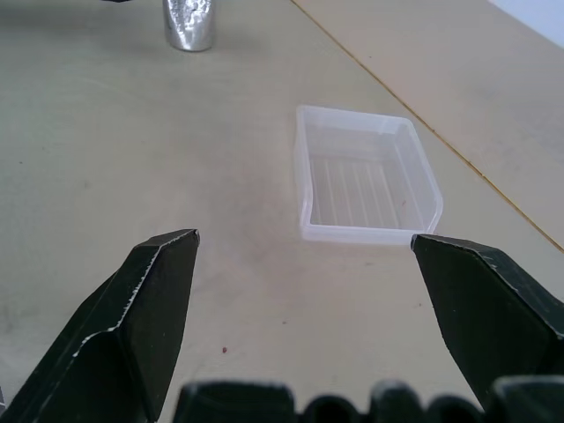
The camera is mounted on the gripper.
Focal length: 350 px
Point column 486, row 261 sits 73 millimeters from the camera.
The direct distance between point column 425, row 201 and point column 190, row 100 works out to 226 millimeters.
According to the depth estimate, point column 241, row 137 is 312 millimeters from the camera.
